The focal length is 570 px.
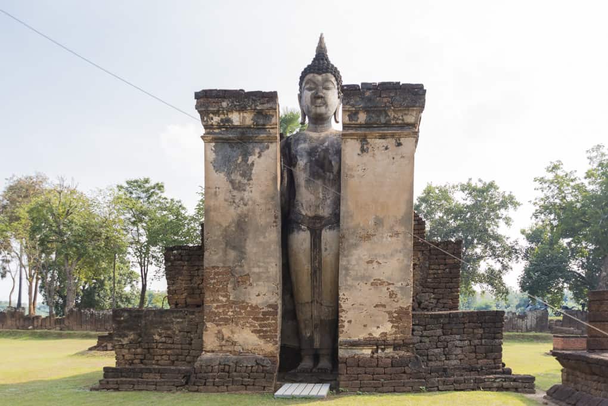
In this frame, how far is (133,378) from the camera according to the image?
838cm

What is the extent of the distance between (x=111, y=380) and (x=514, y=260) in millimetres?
31370

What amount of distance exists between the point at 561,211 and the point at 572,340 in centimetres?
1707

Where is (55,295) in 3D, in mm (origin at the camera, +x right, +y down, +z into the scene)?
(-17508, 6500, 40188)

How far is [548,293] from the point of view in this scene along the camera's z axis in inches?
1276

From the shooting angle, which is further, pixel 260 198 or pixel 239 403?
pixel 260 198

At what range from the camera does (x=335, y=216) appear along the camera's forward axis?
880cm

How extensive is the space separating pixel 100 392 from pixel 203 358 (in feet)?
4.98

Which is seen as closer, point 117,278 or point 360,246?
point 360,246

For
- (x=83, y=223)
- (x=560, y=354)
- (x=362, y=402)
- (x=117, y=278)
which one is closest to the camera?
(x=362, y=402)

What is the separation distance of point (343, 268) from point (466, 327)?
2.05 m

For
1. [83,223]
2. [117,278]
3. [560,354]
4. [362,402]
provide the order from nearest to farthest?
1. [362,402]
2. [560,354]
3. [83,223]
4. [117,278]

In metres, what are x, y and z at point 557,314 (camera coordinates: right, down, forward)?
(16.79, 7.38, 37.81)

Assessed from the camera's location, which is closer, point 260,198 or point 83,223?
point 260,198

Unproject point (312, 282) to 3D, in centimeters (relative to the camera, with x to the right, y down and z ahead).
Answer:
(12, 123, 883)

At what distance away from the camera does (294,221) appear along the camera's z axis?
8.92 metres

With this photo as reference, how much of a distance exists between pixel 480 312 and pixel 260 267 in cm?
335

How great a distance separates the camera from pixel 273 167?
338 inches

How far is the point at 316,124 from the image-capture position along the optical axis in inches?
374

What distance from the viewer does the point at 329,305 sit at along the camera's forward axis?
8812 mm

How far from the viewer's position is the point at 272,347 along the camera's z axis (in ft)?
26.9

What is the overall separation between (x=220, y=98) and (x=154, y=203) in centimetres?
2559

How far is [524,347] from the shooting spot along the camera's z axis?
2084 centimetres
